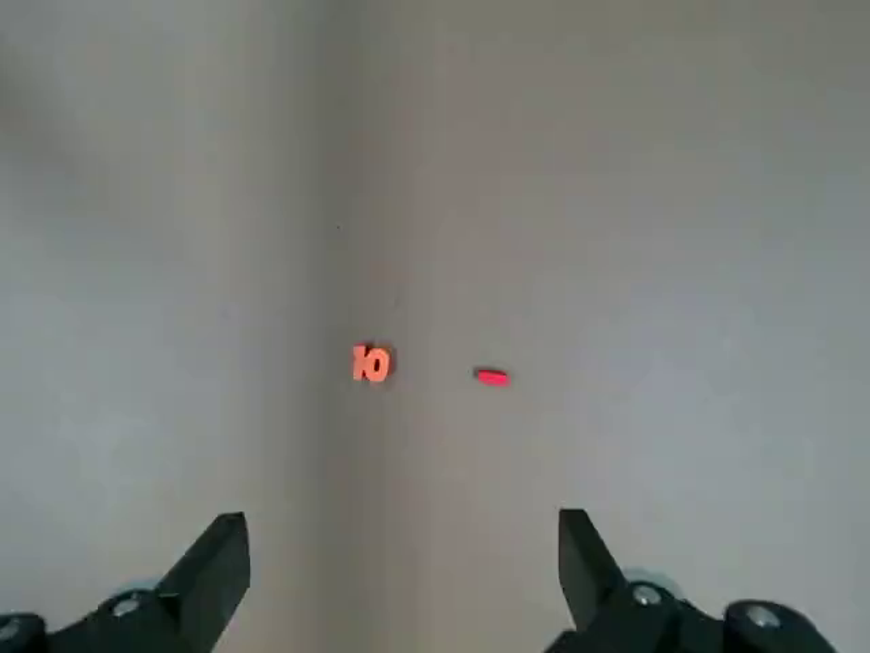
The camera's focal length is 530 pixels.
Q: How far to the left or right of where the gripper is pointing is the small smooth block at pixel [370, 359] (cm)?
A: 6.6 cm left
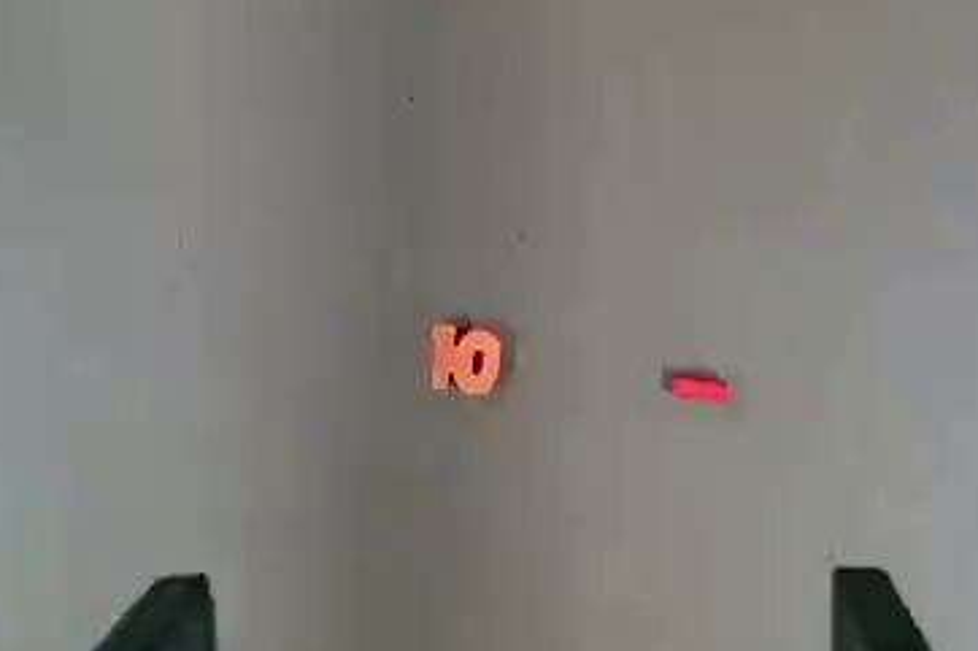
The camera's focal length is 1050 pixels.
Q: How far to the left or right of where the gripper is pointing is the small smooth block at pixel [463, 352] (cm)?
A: 6.5 cm left
